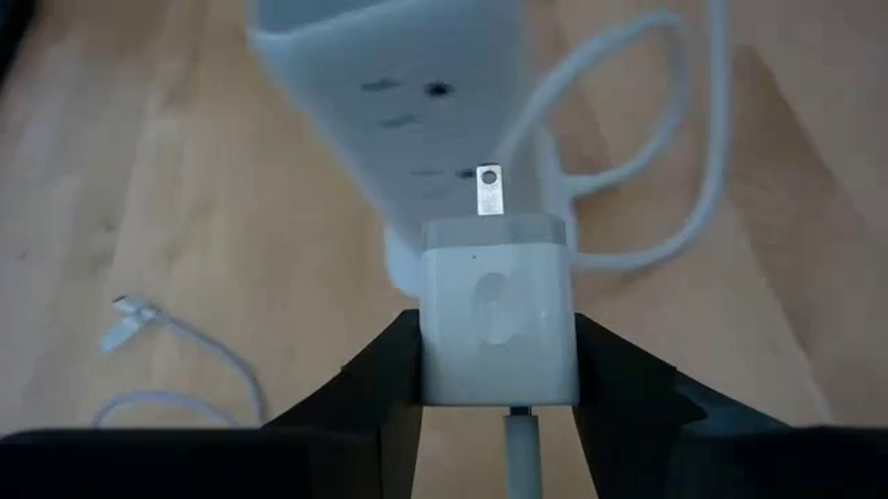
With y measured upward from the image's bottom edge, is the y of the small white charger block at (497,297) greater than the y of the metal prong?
no
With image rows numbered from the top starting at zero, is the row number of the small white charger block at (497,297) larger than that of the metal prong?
yes
